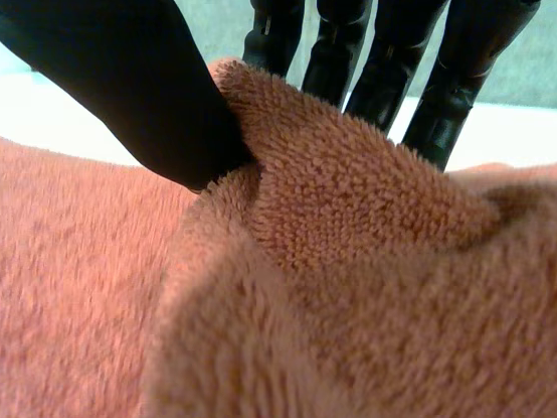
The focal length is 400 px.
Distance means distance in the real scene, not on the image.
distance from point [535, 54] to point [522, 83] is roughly 30 mm
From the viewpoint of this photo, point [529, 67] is 422 mm away.
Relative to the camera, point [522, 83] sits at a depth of 430 mm.
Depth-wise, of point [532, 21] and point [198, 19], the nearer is point [532, 21].
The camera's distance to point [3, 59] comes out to 719 mm.
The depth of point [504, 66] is 432 mm.
